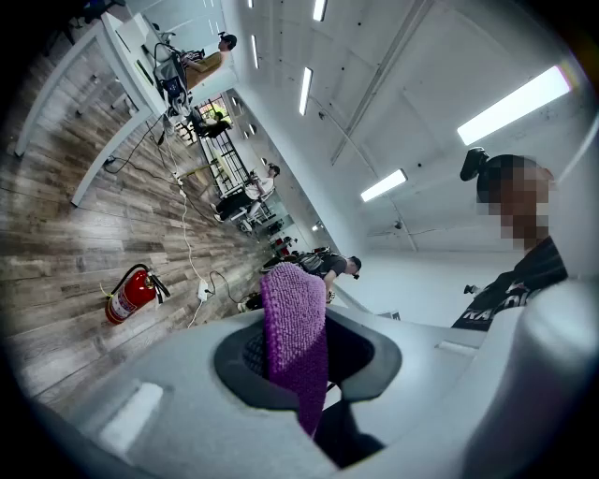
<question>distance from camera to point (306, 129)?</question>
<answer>150.9 in</answer>
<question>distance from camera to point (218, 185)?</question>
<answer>138.5 in</answer>
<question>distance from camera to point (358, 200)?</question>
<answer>141.9 in</answer>
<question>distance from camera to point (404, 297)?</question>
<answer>62.8 in</answer>
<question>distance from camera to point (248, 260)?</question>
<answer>119.4 in</answer>
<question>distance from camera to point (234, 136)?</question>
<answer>199.5 in</answer>
